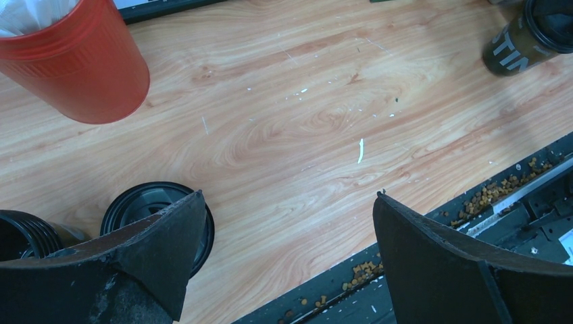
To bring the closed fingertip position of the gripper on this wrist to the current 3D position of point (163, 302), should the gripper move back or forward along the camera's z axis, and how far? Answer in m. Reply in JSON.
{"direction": "back", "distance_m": 0.050}

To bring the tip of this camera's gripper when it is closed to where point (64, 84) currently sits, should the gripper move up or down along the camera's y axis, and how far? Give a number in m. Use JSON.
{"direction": "up", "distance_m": 0.081}

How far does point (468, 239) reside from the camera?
0.091 metres

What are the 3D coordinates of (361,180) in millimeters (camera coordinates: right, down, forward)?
(88, 20, 370)

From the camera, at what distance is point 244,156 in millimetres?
343

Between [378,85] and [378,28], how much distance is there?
0.301ft

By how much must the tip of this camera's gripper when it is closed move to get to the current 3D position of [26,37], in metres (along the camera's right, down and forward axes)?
(-0.162, -0.096, 0.029)

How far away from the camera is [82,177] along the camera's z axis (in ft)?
0.991

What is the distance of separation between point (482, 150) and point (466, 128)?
0.039 m

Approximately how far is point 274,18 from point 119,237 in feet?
1.222

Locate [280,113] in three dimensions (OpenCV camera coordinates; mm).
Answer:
(-15, -63, 363)

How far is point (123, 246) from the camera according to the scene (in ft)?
0.261

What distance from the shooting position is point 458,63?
1.450 ft

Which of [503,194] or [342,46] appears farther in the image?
[503,194]

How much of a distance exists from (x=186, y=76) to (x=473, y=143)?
0.401 meters

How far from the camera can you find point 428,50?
435 mm

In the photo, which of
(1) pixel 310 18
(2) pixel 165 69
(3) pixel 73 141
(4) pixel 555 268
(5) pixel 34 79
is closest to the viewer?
(4) pixel 555 268

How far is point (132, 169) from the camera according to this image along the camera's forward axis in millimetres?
314

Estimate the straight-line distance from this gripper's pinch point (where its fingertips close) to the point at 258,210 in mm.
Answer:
192

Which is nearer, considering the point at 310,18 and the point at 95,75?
the point at 95,75

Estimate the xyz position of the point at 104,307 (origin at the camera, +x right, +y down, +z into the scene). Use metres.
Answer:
(-0.044, 0.033, 0.068)

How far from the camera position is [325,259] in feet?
1.114

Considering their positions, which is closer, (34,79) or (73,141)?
(34,79)

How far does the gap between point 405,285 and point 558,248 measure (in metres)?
0.455

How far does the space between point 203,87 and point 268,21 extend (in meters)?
0.127

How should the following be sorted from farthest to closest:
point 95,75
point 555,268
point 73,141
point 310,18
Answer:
point 310,18 → point 73,141 → point 95,75 → point 555,268

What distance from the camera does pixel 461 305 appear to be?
73 mm
